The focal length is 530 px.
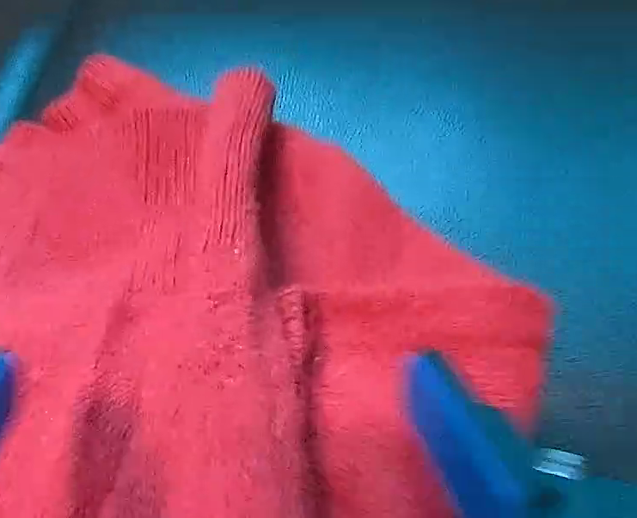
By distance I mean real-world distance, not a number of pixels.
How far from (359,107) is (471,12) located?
8.8 centimetres

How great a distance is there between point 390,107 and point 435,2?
0.263 ft

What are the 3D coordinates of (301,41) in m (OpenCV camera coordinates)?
(-0.006, -0.112, 0.261)

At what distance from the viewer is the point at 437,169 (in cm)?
21.4

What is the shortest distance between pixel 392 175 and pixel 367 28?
0.093m

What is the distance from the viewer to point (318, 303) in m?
0.148

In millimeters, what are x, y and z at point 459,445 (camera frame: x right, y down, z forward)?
(27, 34, 91)

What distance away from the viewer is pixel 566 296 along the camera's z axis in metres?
0.182

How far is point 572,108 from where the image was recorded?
215 millimetres

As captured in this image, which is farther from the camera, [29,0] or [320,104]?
[29,0]

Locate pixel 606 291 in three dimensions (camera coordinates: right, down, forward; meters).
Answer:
(0.109, 0.014, 0.179)

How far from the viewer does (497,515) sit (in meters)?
0.075

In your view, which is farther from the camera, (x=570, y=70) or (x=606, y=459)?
(x=570, y=70)

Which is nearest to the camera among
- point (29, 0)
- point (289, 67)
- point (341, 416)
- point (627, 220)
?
point (341, 416)

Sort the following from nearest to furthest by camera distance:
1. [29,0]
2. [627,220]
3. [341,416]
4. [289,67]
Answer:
[341,416] < [627,220] < [289,67] < [29,0]

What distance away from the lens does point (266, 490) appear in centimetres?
11.5

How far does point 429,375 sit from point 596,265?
117 millimetres

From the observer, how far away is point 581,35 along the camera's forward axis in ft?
0.761

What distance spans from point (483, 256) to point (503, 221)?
0.017 metres

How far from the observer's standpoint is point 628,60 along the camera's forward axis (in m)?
0.221

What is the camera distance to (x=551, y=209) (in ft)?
0.647

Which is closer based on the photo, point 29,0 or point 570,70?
point 570,70

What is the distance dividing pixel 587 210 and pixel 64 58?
0.305m
